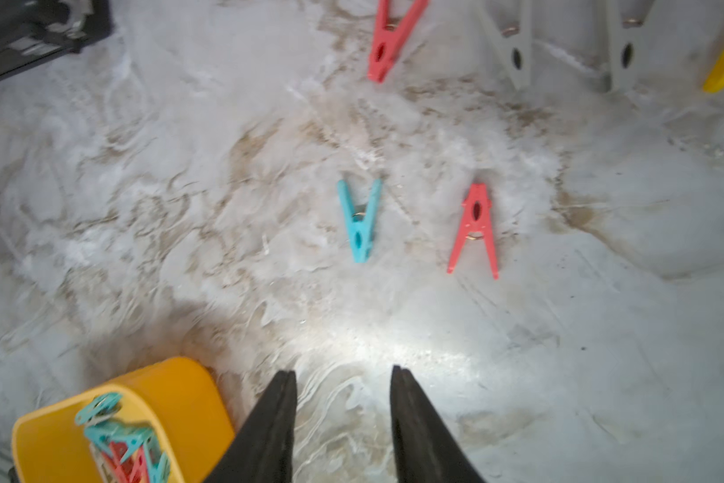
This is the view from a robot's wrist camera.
[request] What is the fingertip distance to the red clothespin near <475, 231>? A rough figure will do. Don't use digits.
[reply] five inches
[request] how far should the hand go to the side and up or down to be in front of the black flat case near <3, 11>
A rough figure will do. Don't use digits.
[reply] left eleven inches / up five inches
[request] Advance the TCP 20 inches along its approach direction: would it remain short of the black flat case near <3, 11>? (Y/N)
[reply] N
